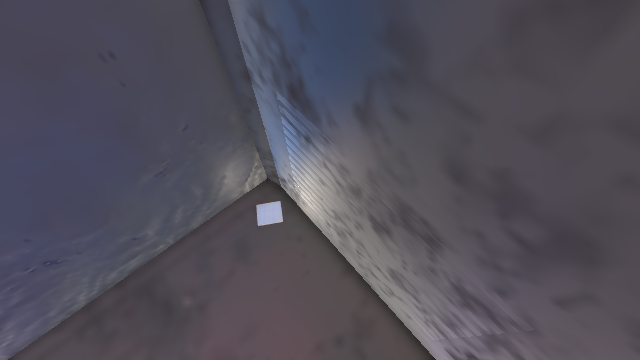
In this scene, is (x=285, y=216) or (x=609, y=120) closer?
(x=609, y=120)

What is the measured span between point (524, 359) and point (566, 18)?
25.7 cm

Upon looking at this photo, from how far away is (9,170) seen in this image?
27.8 centimetres

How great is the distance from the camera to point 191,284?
20.19 inches

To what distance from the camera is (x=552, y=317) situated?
7.19 inches

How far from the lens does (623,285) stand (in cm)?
13.2

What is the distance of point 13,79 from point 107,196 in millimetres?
167

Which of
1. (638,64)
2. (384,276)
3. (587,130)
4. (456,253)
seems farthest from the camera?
(384,276)

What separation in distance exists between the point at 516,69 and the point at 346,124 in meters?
0.140

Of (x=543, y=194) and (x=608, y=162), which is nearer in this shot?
(x=608, y=162)

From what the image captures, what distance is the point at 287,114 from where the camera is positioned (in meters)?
0.336

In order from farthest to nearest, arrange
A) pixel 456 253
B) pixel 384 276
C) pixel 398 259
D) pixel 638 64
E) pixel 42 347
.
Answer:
pixel 42 347 → pixel 384 276 → pixel 398 259 → pixel 456 253 → pixel 638 64

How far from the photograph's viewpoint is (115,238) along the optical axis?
428 mm

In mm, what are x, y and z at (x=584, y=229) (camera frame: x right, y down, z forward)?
(115, 22, 131)

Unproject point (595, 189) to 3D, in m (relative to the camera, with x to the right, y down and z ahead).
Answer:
(0.107, 0.004, 0.117)

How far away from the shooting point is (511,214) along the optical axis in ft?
0.524

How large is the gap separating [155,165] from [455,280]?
1.199 feet

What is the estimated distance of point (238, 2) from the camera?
0.268 metres

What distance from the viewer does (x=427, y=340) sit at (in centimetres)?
42.6

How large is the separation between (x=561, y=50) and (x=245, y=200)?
20.95 inches

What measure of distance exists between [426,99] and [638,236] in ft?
0.333

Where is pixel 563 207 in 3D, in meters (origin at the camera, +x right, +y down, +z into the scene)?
(0.107, 0.012, 0.133)

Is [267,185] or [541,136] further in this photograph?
[267,185]
